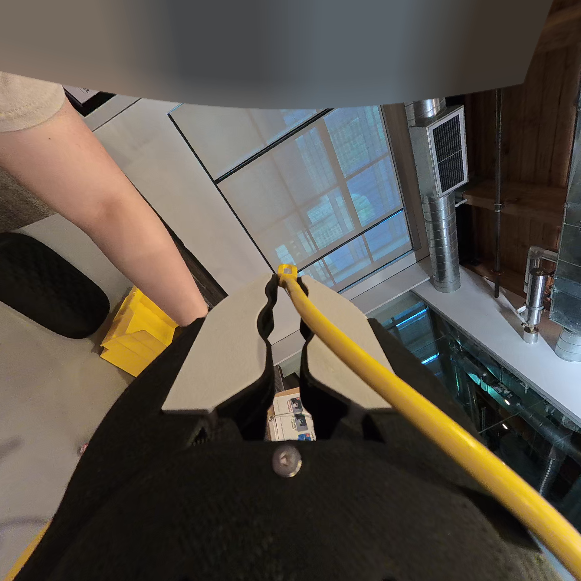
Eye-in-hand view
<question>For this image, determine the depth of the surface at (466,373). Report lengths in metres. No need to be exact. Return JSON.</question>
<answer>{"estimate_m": 4.48}</answer>
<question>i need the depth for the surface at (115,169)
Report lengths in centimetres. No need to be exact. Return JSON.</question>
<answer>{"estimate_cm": 34}</answer>
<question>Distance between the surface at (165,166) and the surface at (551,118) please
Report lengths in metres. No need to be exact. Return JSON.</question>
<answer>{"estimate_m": 3.44}</answer>
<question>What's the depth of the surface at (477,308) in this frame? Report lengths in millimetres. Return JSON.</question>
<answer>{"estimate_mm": 3013}</answer>
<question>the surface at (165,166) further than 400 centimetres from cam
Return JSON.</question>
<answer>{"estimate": false}</answer>
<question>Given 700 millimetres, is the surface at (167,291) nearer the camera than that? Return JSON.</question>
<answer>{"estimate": true}</answer>
